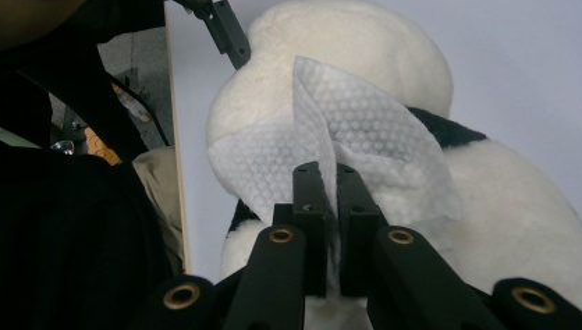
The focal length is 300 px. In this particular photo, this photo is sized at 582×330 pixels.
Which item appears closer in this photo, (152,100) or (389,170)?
(389,170)

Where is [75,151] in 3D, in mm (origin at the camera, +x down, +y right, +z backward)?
(-56, -868, -1217)

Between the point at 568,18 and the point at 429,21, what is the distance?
0.110 meters

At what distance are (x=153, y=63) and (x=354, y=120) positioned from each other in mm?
1544

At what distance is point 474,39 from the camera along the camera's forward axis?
26.8 cm

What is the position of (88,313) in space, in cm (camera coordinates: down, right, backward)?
(13.3, -18.0, -26.8)

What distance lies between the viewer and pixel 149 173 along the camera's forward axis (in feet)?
1.247

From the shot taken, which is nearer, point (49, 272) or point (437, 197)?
point (437, 197)

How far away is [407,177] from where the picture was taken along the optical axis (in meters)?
0.097

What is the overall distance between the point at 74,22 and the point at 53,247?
0.243 meters

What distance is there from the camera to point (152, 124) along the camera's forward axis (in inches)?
48.81

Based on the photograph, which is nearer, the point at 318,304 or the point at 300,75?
the point at 318,304

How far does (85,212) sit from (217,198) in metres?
0.165

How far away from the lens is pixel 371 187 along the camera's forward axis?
10.0cm

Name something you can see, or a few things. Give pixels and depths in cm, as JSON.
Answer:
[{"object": "white wipe", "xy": [359, 141], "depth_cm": 11.2}]

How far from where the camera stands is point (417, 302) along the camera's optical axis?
49 millimetres

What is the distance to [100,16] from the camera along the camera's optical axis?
34.7cm

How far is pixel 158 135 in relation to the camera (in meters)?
1.206
